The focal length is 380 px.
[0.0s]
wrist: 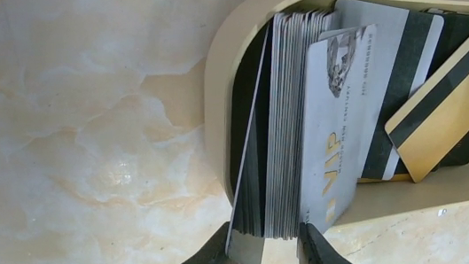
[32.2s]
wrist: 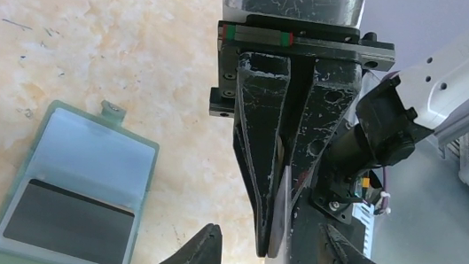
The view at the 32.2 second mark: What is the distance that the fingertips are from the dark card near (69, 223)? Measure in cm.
around 21.5 cm

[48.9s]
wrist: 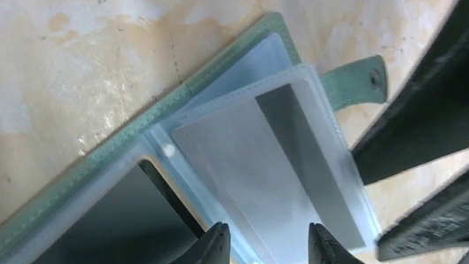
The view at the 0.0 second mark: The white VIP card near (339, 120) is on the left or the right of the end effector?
right

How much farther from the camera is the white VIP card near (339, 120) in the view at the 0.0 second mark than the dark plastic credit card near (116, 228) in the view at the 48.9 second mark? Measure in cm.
2.2 cm

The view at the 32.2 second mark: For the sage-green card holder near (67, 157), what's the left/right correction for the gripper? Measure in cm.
17.0 cm to the left

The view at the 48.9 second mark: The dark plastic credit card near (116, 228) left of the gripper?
yes

